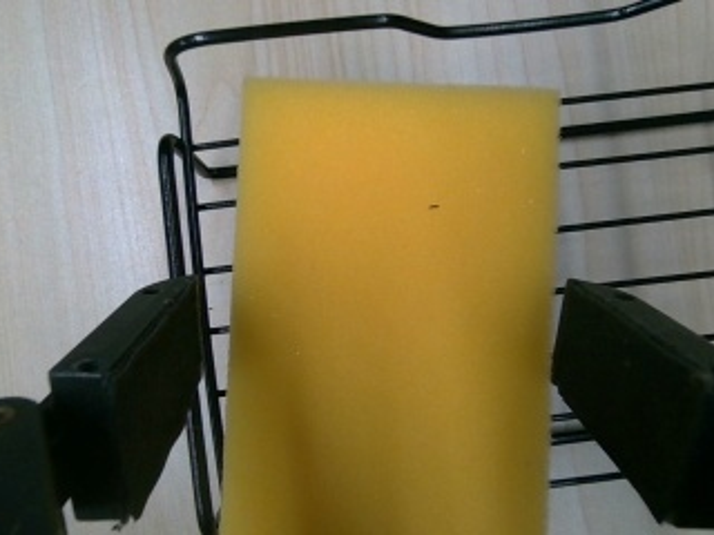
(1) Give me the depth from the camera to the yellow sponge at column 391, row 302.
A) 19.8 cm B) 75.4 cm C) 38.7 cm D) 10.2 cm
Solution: D) 10.2 cm
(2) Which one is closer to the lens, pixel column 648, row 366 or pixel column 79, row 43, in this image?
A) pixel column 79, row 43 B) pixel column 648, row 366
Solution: B) pixel column 648, row 366
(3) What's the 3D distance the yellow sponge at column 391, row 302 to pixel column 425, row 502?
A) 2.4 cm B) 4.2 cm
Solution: B) 4.2 cm
